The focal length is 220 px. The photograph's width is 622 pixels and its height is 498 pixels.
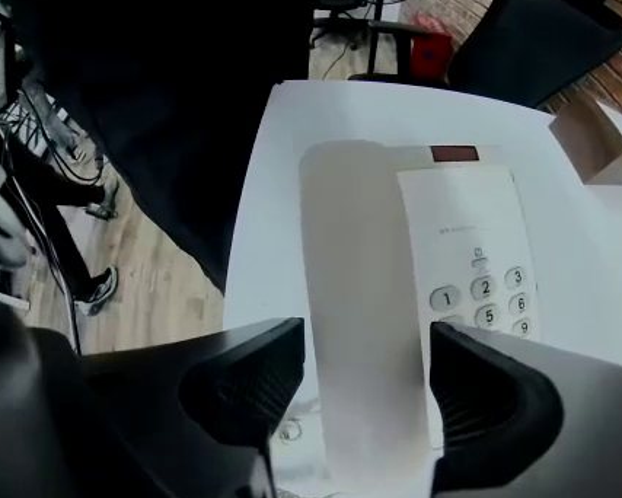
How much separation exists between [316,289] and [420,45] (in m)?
1.473

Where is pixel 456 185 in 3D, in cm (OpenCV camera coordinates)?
(10.0, -4.3, 12.7)

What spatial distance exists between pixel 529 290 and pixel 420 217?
0.346ft

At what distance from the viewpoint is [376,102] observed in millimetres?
250

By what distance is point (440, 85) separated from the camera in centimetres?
66.5

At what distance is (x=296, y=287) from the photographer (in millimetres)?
190

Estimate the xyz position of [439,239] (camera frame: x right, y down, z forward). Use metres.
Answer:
(0.081, -0.004, 0.125)

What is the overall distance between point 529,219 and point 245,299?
31.3 centimetres

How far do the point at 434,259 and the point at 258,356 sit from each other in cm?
11.1

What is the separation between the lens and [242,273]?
0.200 meters

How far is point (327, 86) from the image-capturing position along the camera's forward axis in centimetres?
26.9

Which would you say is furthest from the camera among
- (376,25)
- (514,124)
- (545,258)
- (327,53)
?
(327,53)

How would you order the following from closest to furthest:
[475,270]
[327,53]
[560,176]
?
[475,270]
[560,176]
[327,53]

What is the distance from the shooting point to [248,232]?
0.693 ft

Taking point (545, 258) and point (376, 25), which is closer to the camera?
point (545, 258)

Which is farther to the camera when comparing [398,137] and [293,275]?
[398,137]

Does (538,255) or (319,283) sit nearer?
(319,283)

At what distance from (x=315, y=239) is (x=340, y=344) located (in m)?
0.045

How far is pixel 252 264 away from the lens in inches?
7.94

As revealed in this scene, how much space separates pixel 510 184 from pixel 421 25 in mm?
1431

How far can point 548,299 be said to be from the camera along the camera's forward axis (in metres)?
0.149

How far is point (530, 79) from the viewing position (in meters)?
0.311

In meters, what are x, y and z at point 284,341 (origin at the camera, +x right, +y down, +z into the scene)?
(-0.011, 0.035, 0.083)
